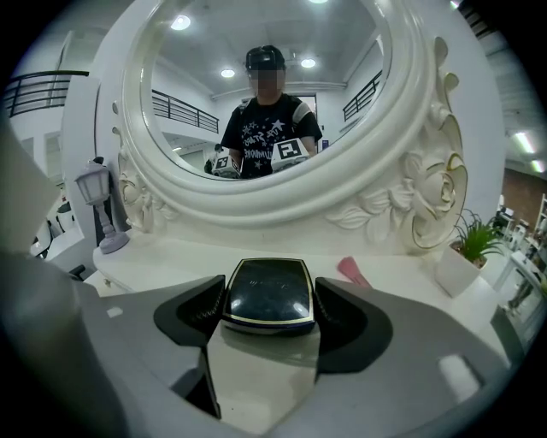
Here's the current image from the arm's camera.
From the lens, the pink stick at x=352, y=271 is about 5 inches away.
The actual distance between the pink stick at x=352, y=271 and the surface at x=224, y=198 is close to 6 inches.
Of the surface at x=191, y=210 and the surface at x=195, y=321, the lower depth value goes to the surface at x=195, y=321.
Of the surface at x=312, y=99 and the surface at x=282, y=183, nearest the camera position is the surface at x=282, y=183.
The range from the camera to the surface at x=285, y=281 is 4 inches.
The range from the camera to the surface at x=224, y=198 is 5 inches.
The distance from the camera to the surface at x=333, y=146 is 4 inches.
